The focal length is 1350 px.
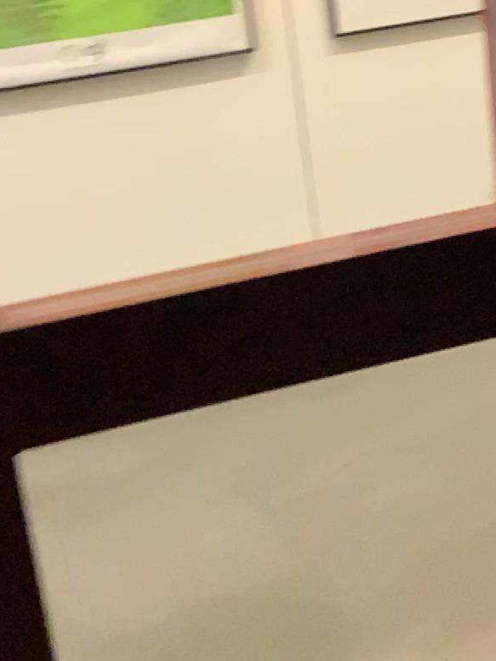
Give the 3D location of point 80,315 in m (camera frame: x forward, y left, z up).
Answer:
(0.97, 0.12, 0.01)

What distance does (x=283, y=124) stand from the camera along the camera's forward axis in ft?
12.3

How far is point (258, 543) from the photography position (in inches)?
113

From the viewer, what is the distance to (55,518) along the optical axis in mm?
3077

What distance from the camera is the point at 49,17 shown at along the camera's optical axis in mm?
3472

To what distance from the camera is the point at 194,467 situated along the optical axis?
3218 mm

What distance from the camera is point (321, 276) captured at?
3.27 ft

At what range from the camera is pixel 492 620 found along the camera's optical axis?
255cm

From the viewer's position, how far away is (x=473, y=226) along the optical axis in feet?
3.33

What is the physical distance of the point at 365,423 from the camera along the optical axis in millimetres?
3362
